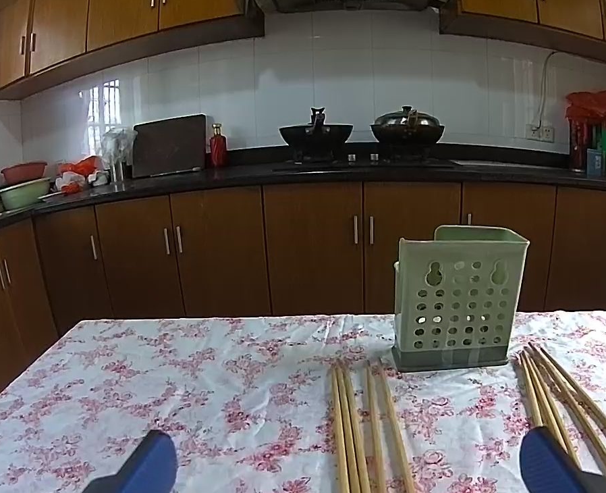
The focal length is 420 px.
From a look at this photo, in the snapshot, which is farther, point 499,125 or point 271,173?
point 499,125

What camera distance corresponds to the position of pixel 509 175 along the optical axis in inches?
57.29

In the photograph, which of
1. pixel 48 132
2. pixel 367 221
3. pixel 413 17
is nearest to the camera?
pixel 367 221

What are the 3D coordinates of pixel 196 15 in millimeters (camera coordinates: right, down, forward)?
(-494, -1043, 1612)

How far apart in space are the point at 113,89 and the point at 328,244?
1.591 m

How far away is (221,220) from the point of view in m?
1.604

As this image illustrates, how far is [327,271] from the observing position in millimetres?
1613

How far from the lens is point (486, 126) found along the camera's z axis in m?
1.953

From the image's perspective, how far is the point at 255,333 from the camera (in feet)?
1.720

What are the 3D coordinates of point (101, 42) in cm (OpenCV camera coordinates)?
(-98.4, -102.2, 167.0)

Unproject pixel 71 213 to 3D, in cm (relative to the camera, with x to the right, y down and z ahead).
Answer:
(-104.1, -18.9, 166.1)

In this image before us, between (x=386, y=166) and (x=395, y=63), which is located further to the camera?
(x=395, y=63)

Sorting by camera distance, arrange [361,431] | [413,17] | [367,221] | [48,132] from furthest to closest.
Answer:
[48,132] → [413,17] → [367,221] → [361,431]

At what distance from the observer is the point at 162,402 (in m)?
0.378

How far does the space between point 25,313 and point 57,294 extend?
0.206 meters

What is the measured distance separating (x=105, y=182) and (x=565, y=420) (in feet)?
7.564

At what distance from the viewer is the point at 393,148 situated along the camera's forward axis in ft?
5.698

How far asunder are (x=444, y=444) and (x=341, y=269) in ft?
4.318

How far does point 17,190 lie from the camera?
6.227 feet

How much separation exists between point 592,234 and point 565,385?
4.872 ft

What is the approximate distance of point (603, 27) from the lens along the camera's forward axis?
141.1cm

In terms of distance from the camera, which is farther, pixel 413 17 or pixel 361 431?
pixel 413 17

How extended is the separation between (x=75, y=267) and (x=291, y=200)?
1046mm
